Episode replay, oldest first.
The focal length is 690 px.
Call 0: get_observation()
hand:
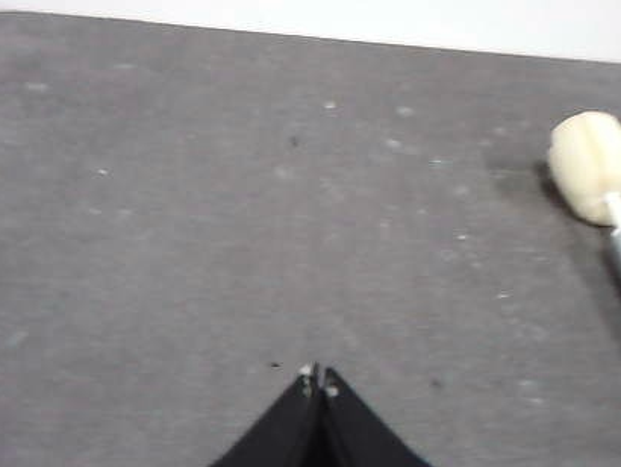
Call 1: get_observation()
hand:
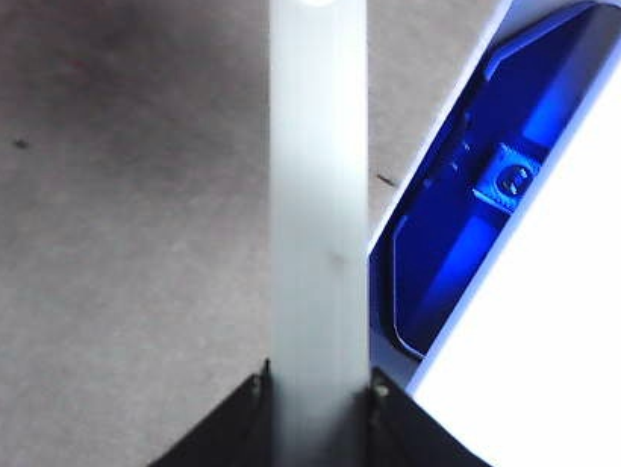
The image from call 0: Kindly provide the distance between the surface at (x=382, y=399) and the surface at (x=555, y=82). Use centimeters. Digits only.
50.0
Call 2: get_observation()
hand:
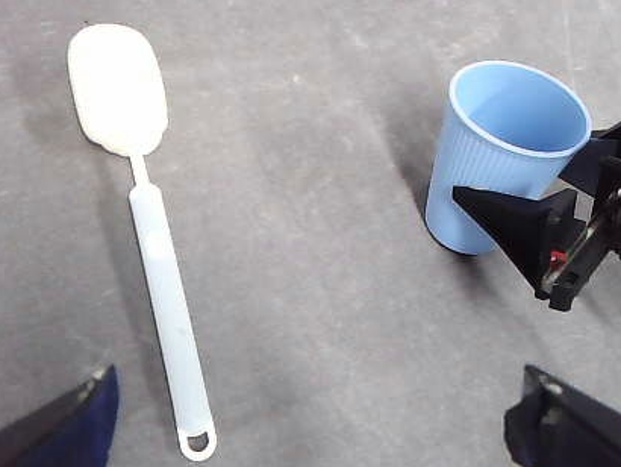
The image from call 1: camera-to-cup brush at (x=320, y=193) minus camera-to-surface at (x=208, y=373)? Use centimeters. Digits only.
-19.2
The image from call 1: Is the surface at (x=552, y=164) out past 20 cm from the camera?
Yes.
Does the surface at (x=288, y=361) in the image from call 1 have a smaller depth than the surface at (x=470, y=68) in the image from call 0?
Yes.
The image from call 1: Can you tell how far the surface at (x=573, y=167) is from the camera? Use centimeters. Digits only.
28.5
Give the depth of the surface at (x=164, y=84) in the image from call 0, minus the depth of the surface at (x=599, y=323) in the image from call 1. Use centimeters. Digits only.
30.1
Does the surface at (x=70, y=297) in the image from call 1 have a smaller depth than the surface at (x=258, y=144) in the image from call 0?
Yes.
